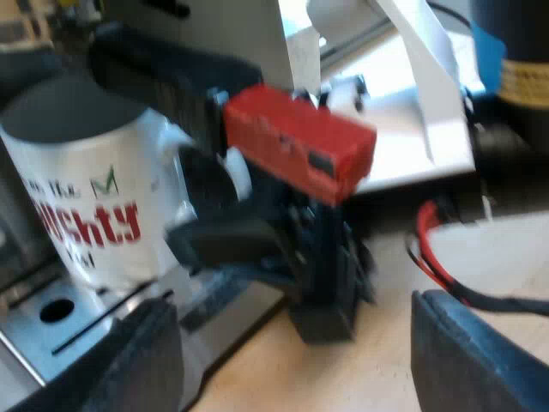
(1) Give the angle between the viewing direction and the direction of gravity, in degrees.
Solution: 50
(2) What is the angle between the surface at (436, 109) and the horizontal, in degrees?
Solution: 81
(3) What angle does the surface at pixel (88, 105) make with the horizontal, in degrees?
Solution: 2
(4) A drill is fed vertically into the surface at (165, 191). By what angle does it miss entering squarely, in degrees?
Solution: 88
